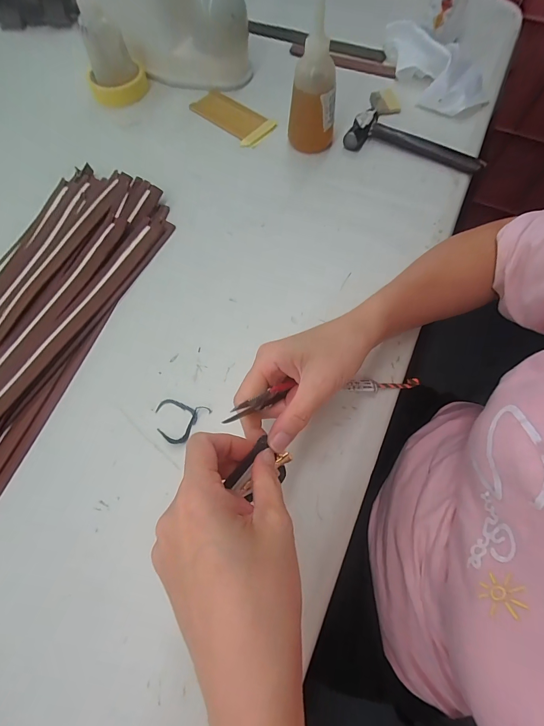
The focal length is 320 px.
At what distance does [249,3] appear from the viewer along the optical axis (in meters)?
0.877

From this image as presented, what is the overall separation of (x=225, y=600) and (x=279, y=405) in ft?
0.458

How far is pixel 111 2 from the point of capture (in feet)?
1.559

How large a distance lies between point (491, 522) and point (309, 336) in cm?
20.3

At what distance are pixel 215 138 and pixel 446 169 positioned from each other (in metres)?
0.341

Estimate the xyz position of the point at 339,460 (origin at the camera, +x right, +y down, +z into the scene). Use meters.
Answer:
(0.064, 0.092, 0.305)

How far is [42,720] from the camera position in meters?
0.240

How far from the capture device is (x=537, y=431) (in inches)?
8.86

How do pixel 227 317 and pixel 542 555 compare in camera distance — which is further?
pixel 227 317

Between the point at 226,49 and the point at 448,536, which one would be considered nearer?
the point at 448,536

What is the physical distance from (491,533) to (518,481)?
0.051m

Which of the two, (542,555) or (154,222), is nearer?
(542,555)

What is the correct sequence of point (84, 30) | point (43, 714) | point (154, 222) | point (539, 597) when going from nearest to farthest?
point (539, 597)
point (43, 714)
point (154, 222)
point (84, 30)

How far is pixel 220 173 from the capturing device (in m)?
0.474

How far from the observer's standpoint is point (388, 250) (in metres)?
0.403

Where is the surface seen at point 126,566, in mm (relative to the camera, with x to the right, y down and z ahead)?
(-125, 175, 278)

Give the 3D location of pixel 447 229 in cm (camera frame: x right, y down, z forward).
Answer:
(22.6, -17.1, 41.4)

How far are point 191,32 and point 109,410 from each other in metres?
0.566

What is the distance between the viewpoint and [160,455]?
31.4cm

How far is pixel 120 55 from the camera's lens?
499mm

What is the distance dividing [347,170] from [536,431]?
15.88 inches

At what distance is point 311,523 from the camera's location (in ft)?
0.932

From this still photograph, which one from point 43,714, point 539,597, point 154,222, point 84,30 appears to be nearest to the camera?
point 539,597
